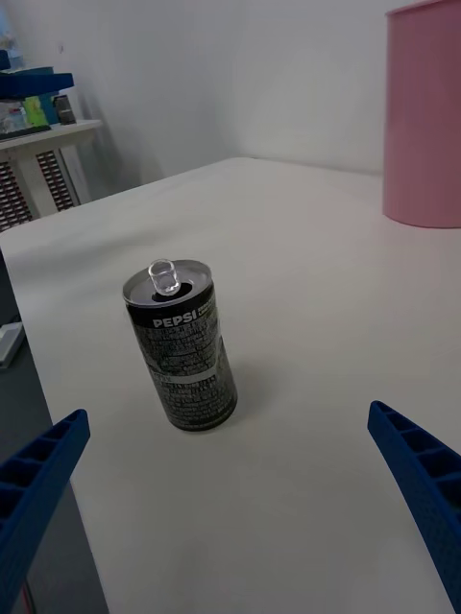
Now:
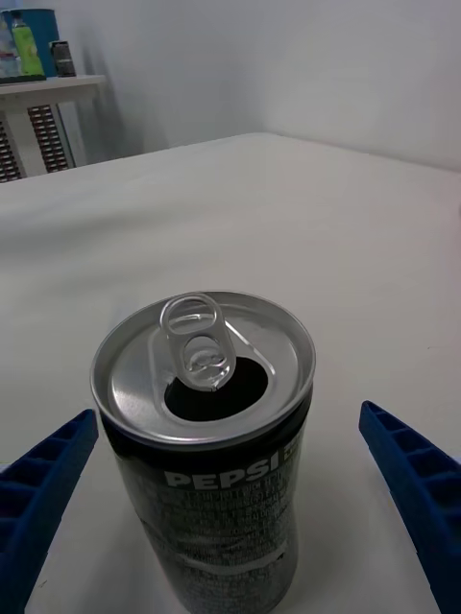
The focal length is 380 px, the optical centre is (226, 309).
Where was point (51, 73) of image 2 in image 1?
[54, 122]
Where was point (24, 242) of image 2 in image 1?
[56, 265]
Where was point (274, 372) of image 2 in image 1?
[194, 285]
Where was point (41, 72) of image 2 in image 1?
[45, 122]
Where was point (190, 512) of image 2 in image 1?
[166, 342]
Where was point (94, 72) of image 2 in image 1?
[91, 117]
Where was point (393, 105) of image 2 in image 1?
[335, 129]
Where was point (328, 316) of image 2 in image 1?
[271, 289]
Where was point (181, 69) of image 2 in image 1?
[166, 110]
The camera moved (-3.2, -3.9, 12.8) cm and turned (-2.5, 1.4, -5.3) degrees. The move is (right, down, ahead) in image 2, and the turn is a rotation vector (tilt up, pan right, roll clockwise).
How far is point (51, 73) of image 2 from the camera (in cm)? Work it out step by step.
In image 1: (54, 122)
Lens distortion: too large to triangulate
Depth ≈ 141.6 cm
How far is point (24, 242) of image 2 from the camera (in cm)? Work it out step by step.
In image 1: (56, 265)
Lens distortion: small
With the camera's turn undone = (56, 265) rotated by (2.5, -1.4, 5.3) degrees = (49, 231)
Parallax in x = 49 - 24 = 25 px
Pixels from centre = 49 - 226 = -177 px
Depth = (focal length * move right - pixels from centre * move ahead) / parallax = (380 * (-3.2) - (-177) * 12.8) / 25 = (-1216 - (-2265.6)) / 25 = 1049.6 / 25 = 42.0 cm
